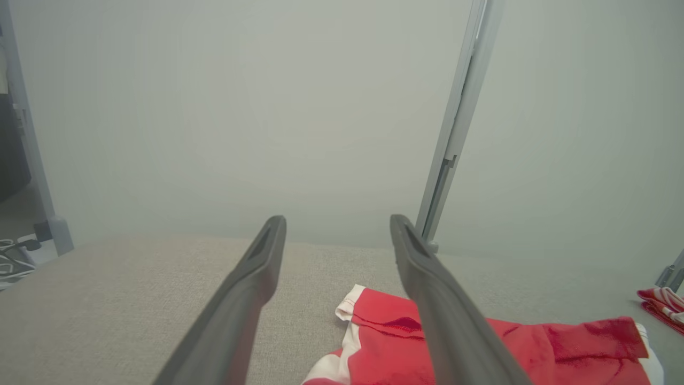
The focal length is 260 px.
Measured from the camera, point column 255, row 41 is 22 in away.
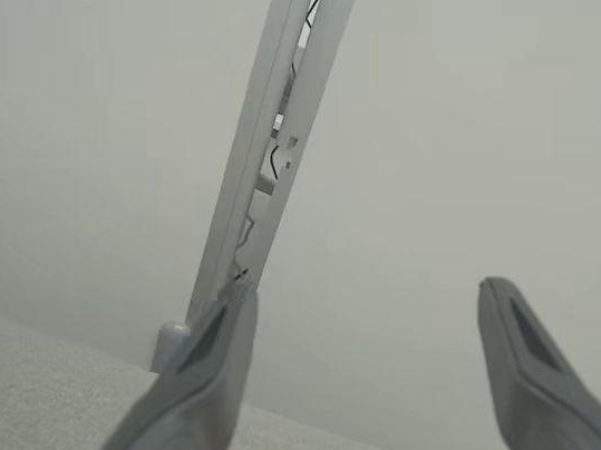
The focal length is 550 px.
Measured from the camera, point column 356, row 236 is 25 in away.
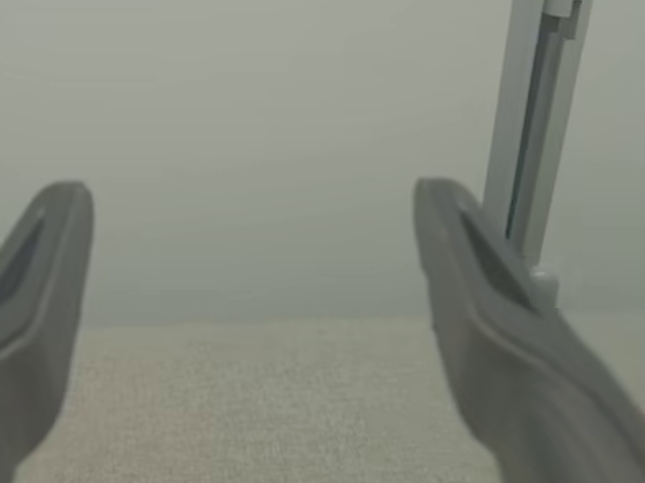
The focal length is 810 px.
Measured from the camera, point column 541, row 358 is 3 in away.
